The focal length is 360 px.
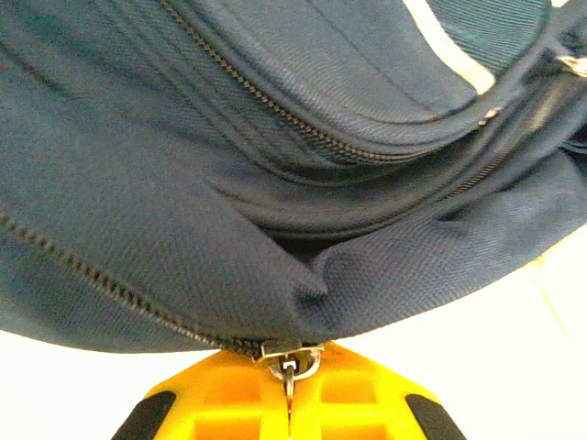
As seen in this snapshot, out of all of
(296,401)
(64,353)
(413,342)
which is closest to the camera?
(296,401)

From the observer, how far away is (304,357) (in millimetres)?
77

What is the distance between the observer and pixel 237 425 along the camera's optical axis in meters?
0.060

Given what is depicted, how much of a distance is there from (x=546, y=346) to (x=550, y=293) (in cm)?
3.7

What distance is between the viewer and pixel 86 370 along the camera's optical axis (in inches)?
6.58

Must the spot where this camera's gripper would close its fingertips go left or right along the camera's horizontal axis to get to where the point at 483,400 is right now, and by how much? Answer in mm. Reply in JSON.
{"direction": "right", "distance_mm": 129}

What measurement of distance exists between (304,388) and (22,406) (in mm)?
161

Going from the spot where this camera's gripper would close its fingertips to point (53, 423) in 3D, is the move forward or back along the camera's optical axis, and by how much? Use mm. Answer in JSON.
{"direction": "forward", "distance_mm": 69}

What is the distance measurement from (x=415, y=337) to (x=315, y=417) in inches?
7.20

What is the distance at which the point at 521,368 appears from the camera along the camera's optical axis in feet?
0.809

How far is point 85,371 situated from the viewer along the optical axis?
16.7 cm

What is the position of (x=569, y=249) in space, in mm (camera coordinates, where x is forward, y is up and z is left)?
(256, -19, -203)

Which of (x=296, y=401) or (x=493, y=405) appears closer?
(x=296, y=401)

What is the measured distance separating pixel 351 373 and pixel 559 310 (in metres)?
0.264

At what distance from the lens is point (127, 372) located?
17.2 centimetres

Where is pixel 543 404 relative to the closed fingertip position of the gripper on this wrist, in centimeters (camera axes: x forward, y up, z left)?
(15.9, -9.4, -18.0)

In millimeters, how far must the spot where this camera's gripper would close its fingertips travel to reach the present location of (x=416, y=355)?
157

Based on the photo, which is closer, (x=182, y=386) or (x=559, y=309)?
(x=182, y=386)

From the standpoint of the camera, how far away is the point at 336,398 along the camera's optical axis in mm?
73

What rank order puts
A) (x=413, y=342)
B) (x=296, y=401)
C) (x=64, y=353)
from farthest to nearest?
(x=413, y=342), (x=64, y=353), (x=296, y=401)

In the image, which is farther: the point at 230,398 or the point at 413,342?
the point at 413,342

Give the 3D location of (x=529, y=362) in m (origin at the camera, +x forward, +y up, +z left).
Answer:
(0.249, -0.097, -0.169)

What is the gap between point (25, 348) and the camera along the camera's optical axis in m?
0.160

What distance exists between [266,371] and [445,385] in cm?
20.1

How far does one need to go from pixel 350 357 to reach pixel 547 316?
24.8cm

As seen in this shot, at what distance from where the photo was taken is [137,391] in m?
0.173

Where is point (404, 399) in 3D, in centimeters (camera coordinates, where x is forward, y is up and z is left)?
(6.2, -3.1, -2.0)
